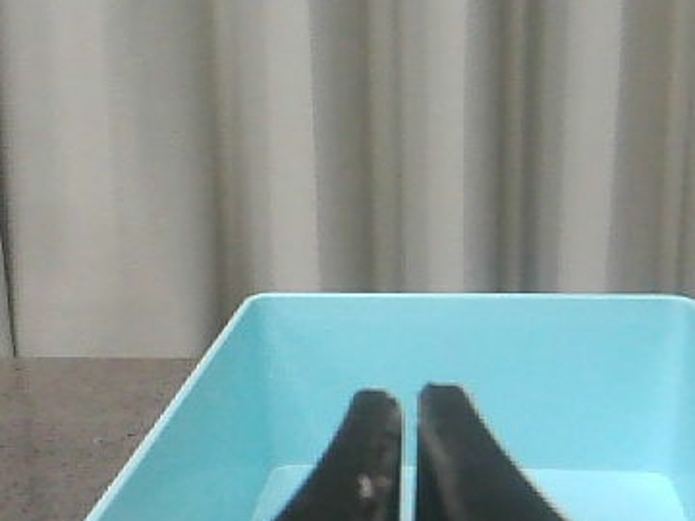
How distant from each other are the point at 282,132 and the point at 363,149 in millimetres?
64

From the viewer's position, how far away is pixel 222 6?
0.686m

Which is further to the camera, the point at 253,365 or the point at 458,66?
the point at 458,66

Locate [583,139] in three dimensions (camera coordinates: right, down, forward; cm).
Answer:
(16.7, -8.5, 66.3)

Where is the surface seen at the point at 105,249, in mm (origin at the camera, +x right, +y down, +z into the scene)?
(-180, -8, 723)

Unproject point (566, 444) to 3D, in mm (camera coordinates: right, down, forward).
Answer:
(122, 102, 527)

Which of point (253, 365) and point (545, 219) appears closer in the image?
point (253, 365)

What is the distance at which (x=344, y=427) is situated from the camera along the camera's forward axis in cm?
10.1

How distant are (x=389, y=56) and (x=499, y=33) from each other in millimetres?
82

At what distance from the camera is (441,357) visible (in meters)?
0.523

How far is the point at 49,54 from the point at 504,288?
1.219ft

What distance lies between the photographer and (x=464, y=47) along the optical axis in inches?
25.58

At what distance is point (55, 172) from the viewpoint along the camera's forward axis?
71.5 cm

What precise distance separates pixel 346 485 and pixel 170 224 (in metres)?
0.637

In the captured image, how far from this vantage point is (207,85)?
2.296 feet

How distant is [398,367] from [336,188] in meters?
0.204

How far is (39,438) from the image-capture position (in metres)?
0.616

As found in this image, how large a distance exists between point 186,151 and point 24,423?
0.215 meters

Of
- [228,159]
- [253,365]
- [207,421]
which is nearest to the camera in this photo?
[207,421]

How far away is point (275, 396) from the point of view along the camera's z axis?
1.774 ft

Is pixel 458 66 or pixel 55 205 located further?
pixel 55 205

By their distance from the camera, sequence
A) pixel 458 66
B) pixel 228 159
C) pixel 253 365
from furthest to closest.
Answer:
pixel 228 159 → pixel 458 66 → pixel 253 365

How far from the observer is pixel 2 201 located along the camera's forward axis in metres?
0.732
